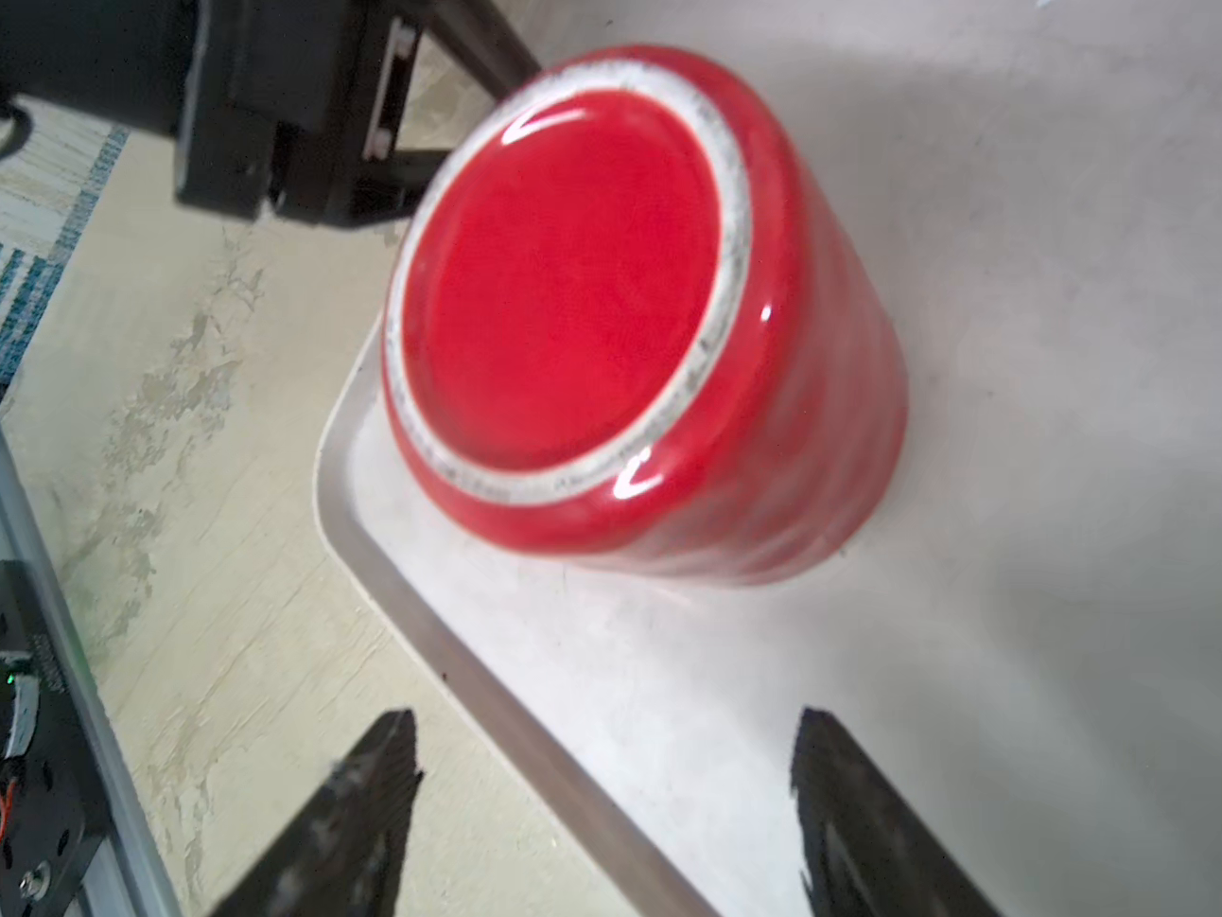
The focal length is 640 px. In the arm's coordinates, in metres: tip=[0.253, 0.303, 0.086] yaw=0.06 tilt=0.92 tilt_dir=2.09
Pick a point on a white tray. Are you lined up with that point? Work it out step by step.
White tray: pixel (1160, 633)
Where the gripper would land, going straight down: (757, 711)
Error right in the image: about 0.078 m
Error up in the image: about 0.016 m
Image right, in the arm's axes = (cos(yaw), sin(yaw)) = (cos(0.06), sin(0.06)) = (0.998, 0.060)
Image up, in the arm's axes = (-sin(yaw), cos(yaw)) = (-0.060, 0.998)
Move = error right * image right + error up * image up = 0.078 * (0.998, 0.060) + 0.016 * (-0.060, 0.998) = (0.077, 0.021) m
Target = tip + move = (0.253, 0.303) + (0.077, 0.021) = (0.330, 0.324) m
Distance to move = sqrt(0.077^2 + 0.021^2) = 0.080 m
Lined up (within 0.02 m)? 0.080 >= 0.02, so no
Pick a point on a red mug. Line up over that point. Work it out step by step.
Red mug: pixel (637, 449)
Where the gripper would land, going straight down: (757, 711)
Error right in the image: about 0.014 m (measured parallel to the ground, though from here the point appears left of the landing spot)
Error up in the image: about 0.038 m
Image right, in the arm's axes = (cos(yaw), sin(yaw)) = (cos(0.06), sin(0.06)) = (0.998, 0.060)
Image up, in the arm's axes = (-sin(yaw), cos(yaw)) = (-0.060, 0.998)
Move = error right * image right + error up * image up = 0.014 * (0.998, 0.060) + 0.038 * (-0.060, 0.998) = (0.012, 0.039) m
Target = tip + move = (0.253, 0.303) + (0.012, 0.039) = (0.265, 0.342) m
Distance to move = sqrt(0.012^2 + 0.039^2) = 0.041 m
Lined up before the move (within 0.02 m)? 0.041 >= 0.02, so no
